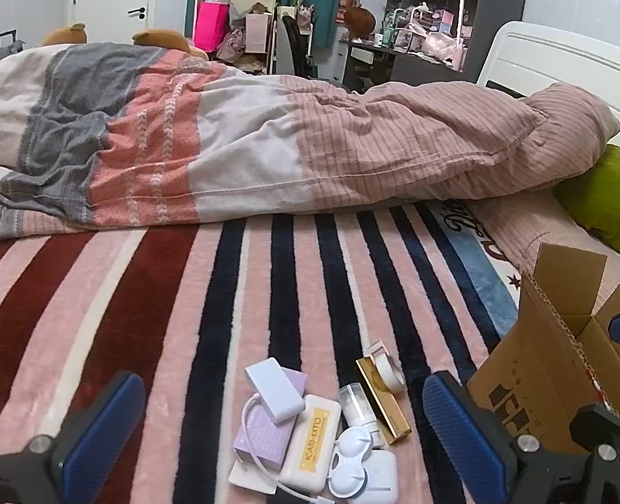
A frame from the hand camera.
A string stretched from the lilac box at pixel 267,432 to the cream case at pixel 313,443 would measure 3.8 cm.
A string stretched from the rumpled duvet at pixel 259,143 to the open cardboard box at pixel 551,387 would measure 44.5 cm.
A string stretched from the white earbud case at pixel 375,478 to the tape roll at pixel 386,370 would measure 9.8 cm.
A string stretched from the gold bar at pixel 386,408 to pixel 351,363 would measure 6.3 cm.
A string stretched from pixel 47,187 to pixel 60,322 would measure 23.8 cm.
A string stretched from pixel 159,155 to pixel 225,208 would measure 12.4 cm.
